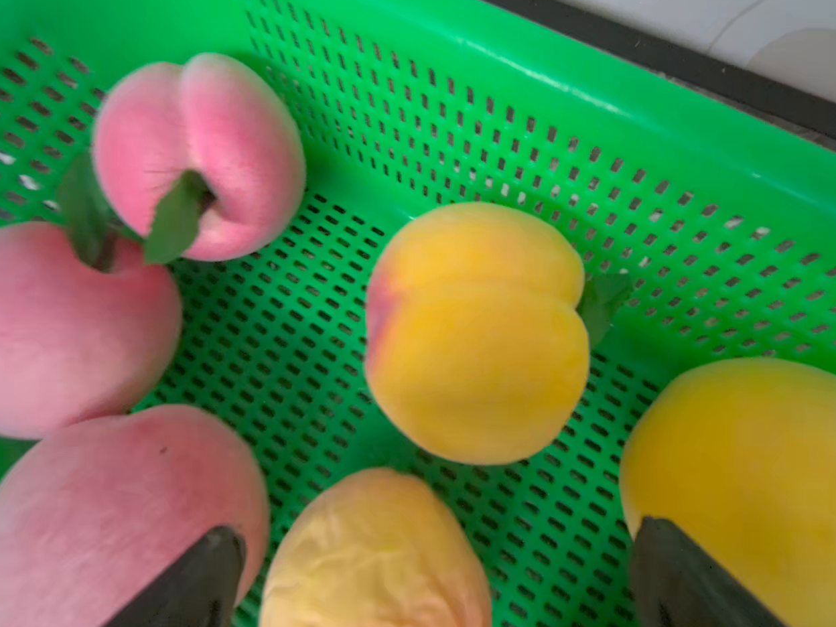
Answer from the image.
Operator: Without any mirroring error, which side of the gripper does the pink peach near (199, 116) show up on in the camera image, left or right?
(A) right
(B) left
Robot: (B)
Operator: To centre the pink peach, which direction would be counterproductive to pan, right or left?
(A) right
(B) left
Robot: (A)
